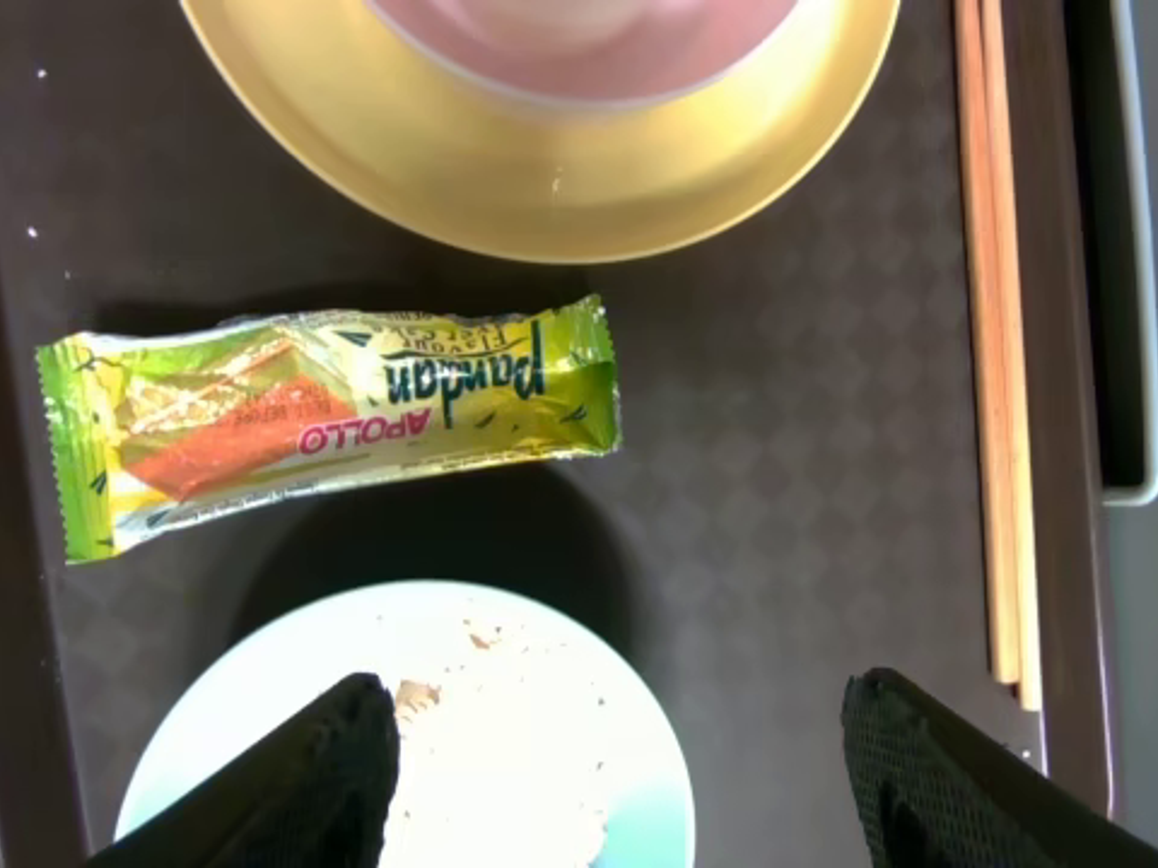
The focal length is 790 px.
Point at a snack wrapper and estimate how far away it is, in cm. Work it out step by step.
Location: (225, 420)
Edge pixels: (53, 452), (616, 368)
Size in pixels = √((616 - 53)² + (452 - 368)²) = 569 px
Real size ≈ 13.5 cm
Depth = focal length · real size / size in pixels = 790 · 13.5 / 569 = 18.7 cm
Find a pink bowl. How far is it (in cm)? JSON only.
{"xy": [611, 51], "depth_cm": 18.6}
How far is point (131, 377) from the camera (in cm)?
18.1
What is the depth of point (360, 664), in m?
0.194
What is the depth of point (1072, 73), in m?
0.223
